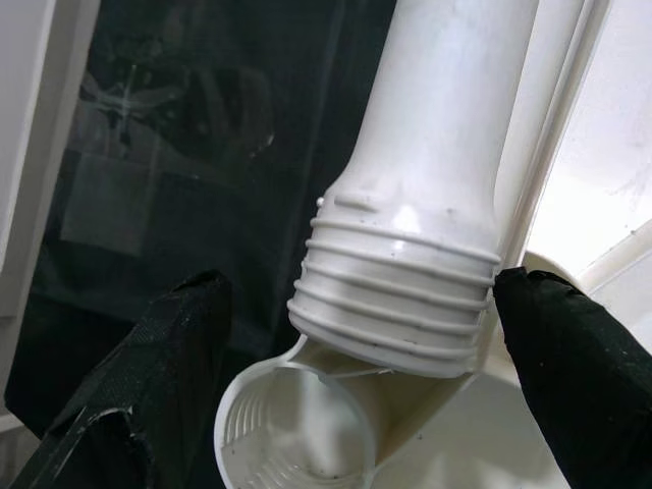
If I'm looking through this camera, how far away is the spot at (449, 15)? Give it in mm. Around 104 mm
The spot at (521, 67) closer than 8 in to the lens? Yes
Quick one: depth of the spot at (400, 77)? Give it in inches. Around 4.3 in
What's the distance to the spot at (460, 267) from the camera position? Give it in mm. Around 94 mm
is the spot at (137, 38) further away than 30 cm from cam No
